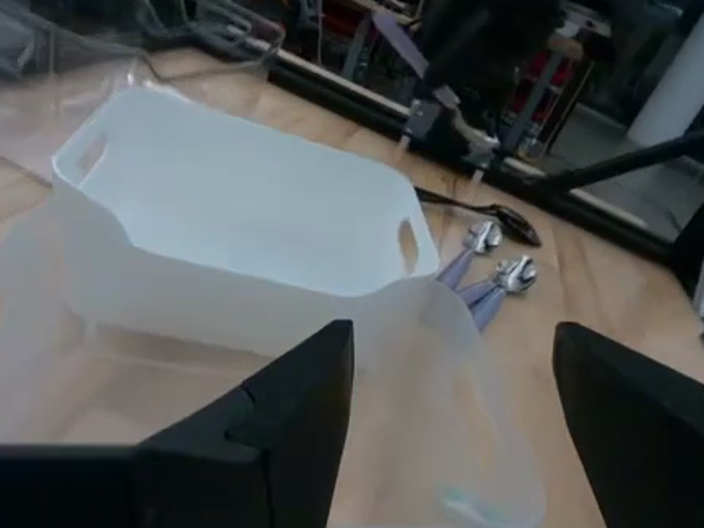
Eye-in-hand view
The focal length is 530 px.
<question>From the camera's point of view, which is nearer: the surface at (104, 177) or the surface at (691, 296)?
Options: the surface at (104, 177) | the surface at (691, 296)</question>
<answer>the surface at (104, 177)</answer>
<question>From the camera's point of view, which is nearer: the surface at (444, 481) or the surface at (8, 210)?
Options: the surface at (444, 481) | the surface at (8, 210)</question>
<answer>the surface at (444, 481)</answer>
<question>From the camera's point of view, which is nearer: the surface at (460, 452) or the surface at (604, 225)?
Options: the surface at (460, 452) | the surface at (604, 225)</question>
<answer>the surface at (460, 452)</answer>
<question>Give me the range from the camera to the surface at (119, 273).
Options: 44.3 centimetres | 71.5 centimetres | 27.4 centimetres | 115.6 centimetres</question>
<answer>27.4 centimetres</answer>
<question>Q: distance between the surface at (444, 481) and the surface at (8, 210)?
Options: 10.9 centimetres | 30.0 centimetres | 18.1 centimetres | 49.7 centimetres</question>
<answer>30.0 centimetres</answer>
<question>Find the real distance, not the image one, between the surface at (119, 273) and the surface at (691, 296).
Options: 66.2 centimetres | 125.8 centimetres</question>
<answer>66.2 centimetres</answer>
